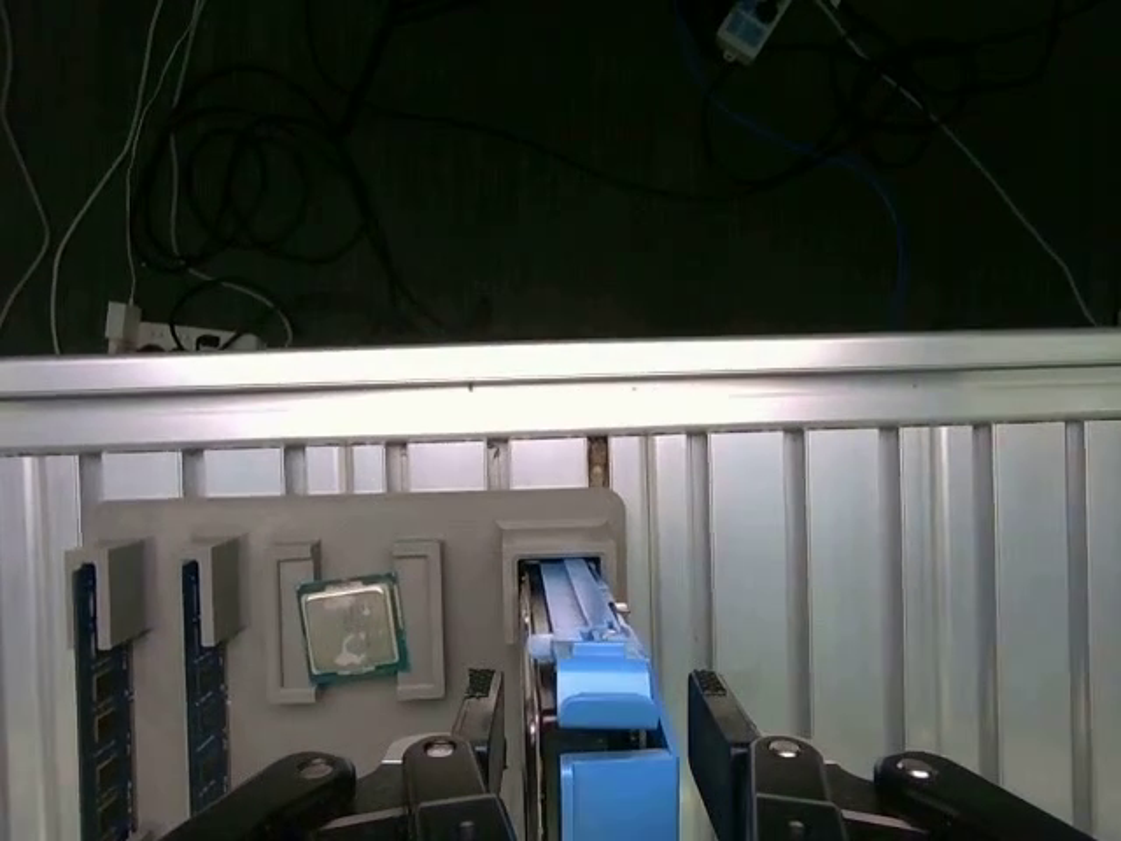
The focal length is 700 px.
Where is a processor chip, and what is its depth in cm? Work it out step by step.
Pixel: (351, 628)
Opposite edges: (303, 634), (400, 622)
Size in the image = sqrt((400 - 303)^2 + (634 - 622)^2) = 98 px
True size: about 3.6 cm
Depth = focal length * true size / size in the image = 700 * 3.6 / 98 = 25.7 cm
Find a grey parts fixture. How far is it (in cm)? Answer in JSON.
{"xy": [456, 524], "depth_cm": 26.7}
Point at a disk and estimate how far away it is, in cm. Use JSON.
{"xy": [605, 701], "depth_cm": 12.6}
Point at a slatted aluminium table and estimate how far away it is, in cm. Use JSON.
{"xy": [876, 561], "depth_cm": 28.2}
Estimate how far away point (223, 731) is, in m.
0.259
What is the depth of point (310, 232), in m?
1.093
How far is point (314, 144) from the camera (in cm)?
109.0
